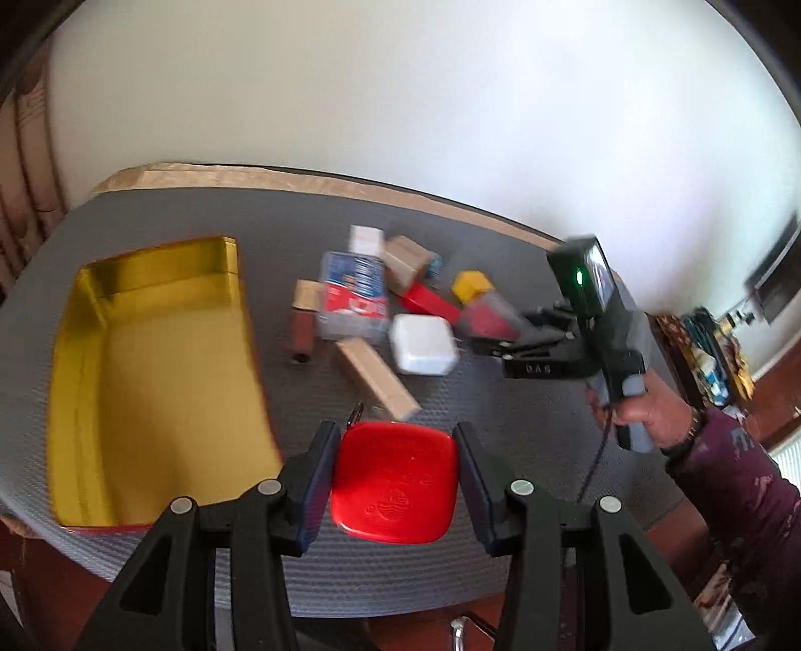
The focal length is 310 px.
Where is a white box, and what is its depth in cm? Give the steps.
Pixel: (424, 349)
Edges: (391, 343), (455, 346)
Size in the image = √((455 - 391)² + (346 - 343)²) = 64 px
True size ≈ 5.8 cm
Distance = focal length · true size / size in the image = 310 · 5.8 / 64 = 28.1 cm
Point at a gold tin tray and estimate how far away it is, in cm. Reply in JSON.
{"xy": [156, 412], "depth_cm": 18.7}
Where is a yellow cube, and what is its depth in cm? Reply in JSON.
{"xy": [471, 283], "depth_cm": 33.5}
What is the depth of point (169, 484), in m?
0.16
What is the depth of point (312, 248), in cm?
33.7
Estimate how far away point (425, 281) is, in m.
0.35
